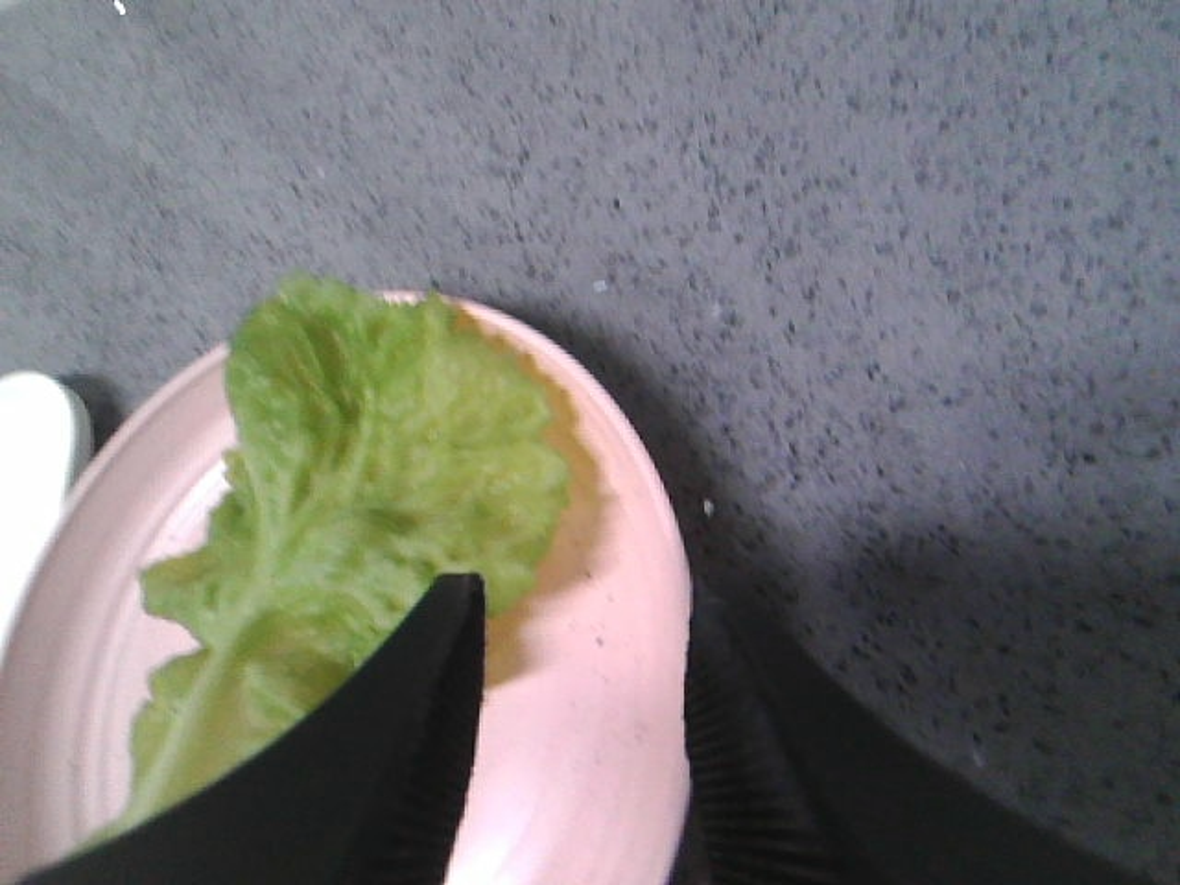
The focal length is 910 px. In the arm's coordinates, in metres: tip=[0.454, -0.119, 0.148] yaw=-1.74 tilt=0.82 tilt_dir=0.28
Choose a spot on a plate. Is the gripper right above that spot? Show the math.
Plate: at (579, 778)
Where the gripper would land: (755, 687)
Gap right in the image ≈ -0.037 m
Gap up in the image ≈ -0.019 m
Image right, in the arm's axes = (cos(yaw), sin(yaw)) = (cos(-1.74), sin(-1.74)) = (-0.168, -0.986)
Image up, in the arm's axes = (-sin(yaw), cos(yaw)) = (0.986, -0.168)
Move = gap right × image right + gap up × image up = -0.037 × (-0.168, -0.986) + (-0.019) × (0.986, -0.168) = (-0.013, 0.040) m
Goal = tip + move = (0.454, -0.119) + (-0.013, 0.040) = (0.441, -0.079) m
Distance to move = √((-0.013)² + 0.040²) = 0.042 m
Lined up (within 0.02 m)? 0.042 ≥ 0.02, so no
